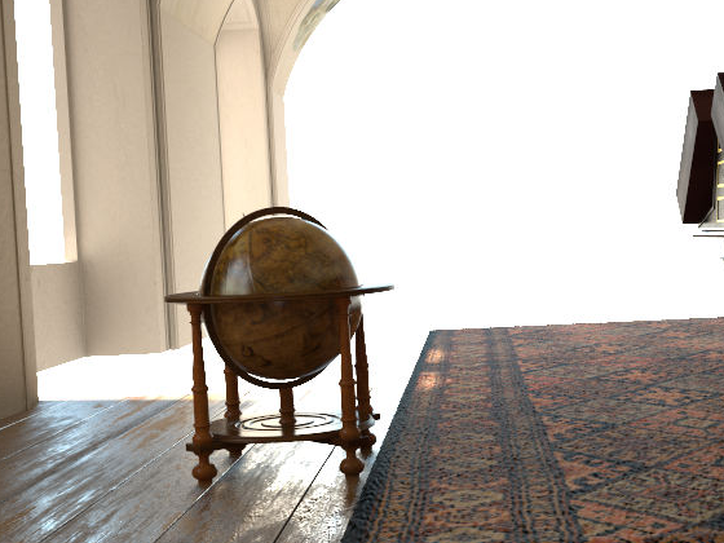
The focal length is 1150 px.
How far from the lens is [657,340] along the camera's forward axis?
11822mm

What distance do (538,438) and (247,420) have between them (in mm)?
1689

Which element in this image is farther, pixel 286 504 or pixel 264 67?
pixel 264 67

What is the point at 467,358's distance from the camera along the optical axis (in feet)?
36.3

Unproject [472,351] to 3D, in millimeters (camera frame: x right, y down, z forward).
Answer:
(1137, 818, 11753)

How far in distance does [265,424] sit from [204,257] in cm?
961

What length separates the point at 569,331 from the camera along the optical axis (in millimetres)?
13379

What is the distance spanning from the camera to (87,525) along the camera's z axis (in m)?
5.26

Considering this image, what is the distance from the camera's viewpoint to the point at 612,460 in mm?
5898

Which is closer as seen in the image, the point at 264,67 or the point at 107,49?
the point at 107,49

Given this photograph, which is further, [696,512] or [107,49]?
[107,49]

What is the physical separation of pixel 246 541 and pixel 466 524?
0.92 meters

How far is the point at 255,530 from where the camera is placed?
4979mm

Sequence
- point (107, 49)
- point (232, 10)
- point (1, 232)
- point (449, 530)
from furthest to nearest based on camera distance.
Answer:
1. point (232, 10)
2. point (107, 49)
3. point (1, 232)
4. point (449, 530)

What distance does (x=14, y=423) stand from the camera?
861 cm

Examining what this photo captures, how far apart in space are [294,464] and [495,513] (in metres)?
1.75

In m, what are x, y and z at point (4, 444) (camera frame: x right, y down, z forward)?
(-2.37, 1.15, 7.66)

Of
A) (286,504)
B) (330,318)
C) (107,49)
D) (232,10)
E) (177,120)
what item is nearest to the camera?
(286,504)

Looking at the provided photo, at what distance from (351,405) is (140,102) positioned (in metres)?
8.47

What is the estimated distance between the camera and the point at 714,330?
12612 millimetres

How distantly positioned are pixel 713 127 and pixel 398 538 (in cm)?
300

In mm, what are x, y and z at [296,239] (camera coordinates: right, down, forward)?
(-346, -168, 6097)

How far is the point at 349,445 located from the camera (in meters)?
5.91
